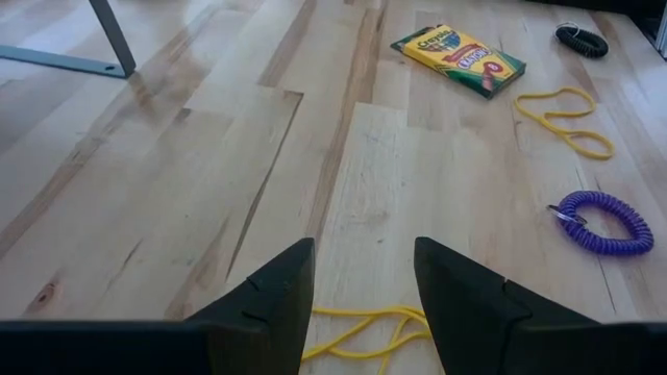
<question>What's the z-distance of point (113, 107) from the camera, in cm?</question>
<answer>26.1 cm.</answer>
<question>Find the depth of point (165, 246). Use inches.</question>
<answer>7.5 in.</answer>
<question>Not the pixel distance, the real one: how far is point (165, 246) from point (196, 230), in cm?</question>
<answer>1.8 cm.</answer>
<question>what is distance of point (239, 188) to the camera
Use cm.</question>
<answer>21.9 cm.</answer>
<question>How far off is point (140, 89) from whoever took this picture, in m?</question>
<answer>0.277 m.</answer>
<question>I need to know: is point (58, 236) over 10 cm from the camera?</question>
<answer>Yes.</answer>
